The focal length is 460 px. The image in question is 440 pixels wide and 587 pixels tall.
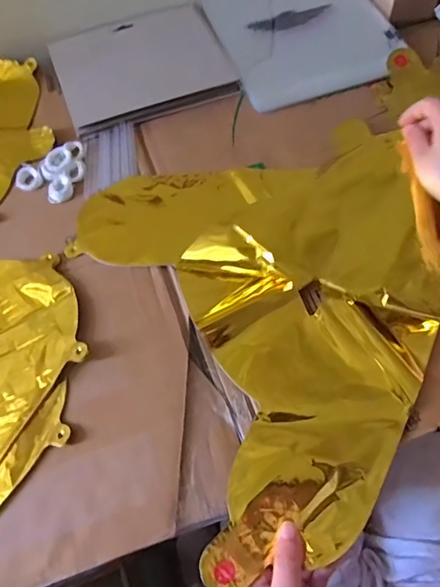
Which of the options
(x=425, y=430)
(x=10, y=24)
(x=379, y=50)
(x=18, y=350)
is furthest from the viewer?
(x=10, y=24)

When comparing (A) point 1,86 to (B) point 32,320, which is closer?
(B) point 32,320

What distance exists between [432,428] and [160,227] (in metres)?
0.309

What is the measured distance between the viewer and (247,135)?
0.519 meters

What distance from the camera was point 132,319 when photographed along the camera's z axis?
1.362 ft

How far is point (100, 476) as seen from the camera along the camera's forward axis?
362mm

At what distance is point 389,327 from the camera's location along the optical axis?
39.6 centimetres

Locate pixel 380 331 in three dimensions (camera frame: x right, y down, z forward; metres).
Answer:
(0.141, 0.034, 0.394)

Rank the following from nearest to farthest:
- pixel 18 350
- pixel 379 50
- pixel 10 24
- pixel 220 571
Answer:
pixel 220 571 < pixel 18 350 < pixel 379 50 < pixel 10 24

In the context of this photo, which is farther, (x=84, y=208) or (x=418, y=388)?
(x=84, y=208)

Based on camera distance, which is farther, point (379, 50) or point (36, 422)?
point (379, 50)

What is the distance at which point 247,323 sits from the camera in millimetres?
410

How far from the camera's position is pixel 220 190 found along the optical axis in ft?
1.549

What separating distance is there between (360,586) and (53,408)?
1.158 feet

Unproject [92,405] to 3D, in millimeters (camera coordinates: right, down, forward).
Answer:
(-105, 93, 385)

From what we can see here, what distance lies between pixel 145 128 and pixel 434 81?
34.2cm

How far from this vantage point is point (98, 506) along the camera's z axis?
35.4 centimetres

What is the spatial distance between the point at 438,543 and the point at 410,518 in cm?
3.3

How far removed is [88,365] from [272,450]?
0.171 metres

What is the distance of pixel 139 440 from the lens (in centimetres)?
36.9

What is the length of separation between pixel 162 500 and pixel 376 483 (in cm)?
16.5

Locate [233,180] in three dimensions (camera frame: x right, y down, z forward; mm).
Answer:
(14, -118, 477)

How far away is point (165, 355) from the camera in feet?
1.321
